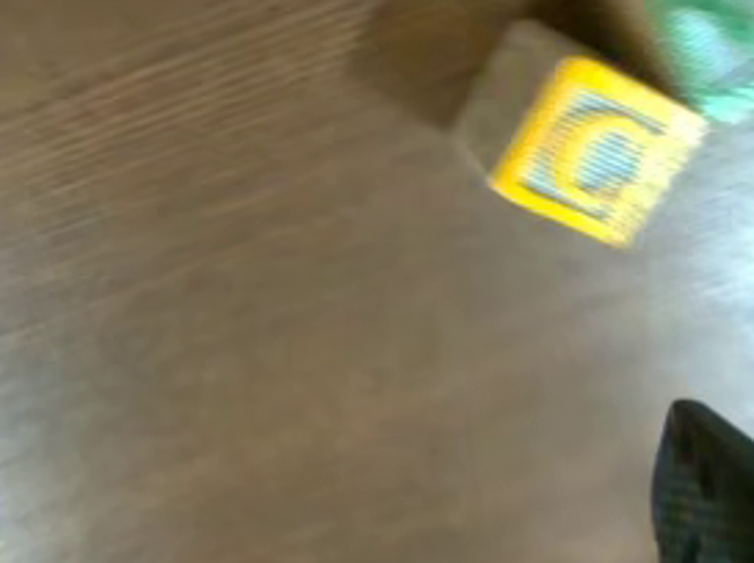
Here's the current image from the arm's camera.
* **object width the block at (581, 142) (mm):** 31
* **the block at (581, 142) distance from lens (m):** 0.172
